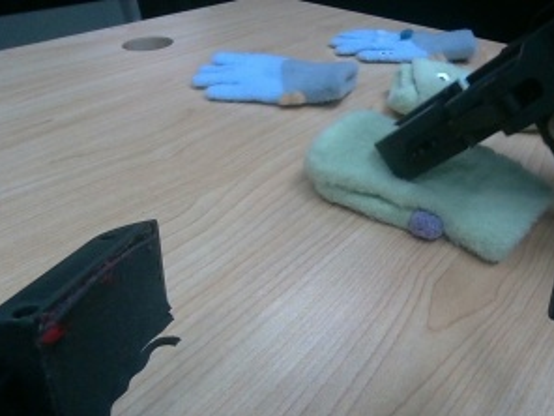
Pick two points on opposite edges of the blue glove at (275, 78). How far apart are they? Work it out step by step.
Real size ≈ 12.7 cm
Endpoints: (197, 74), (354, 84)
Size in the image = √((354 - 197)² + (84 - 74)²) = 157 px
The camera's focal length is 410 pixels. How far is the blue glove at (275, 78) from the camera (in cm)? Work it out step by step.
Distance = focal length × real size / size in the image = 410 × 12.7 / 157 = 33.2 cm
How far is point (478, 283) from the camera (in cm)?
16.9
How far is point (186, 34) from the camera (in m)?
0.44
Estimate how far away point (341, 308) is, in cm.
15.8
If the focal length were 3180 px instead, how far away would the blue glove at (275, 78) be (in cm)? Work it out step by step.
Distance = focal length × real size / size in the image = 3180 × 12.7 / 157 = 257.2 cm
